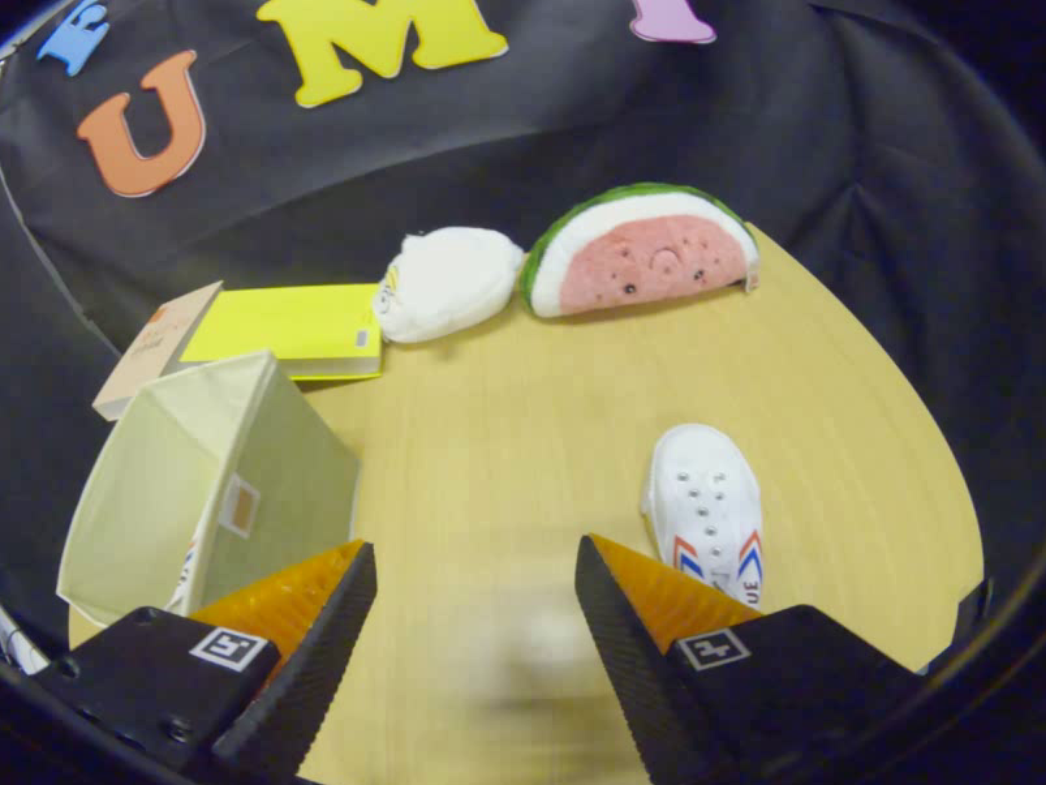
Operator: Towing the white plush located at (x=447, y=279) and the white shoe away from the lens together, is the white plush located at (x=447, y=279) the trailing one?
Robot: no
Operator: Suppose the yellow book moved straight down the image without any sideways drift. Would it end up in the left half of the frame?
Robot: yes
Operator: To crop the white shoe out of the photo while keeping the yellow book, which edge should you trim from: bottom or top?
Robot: bottom
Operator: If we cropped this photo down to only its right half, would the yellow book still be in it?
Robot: no
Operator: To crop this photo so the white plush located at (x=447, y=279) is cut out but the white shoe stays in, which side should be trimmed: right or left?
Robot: left
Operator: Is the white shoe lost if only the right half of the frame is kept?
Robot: no
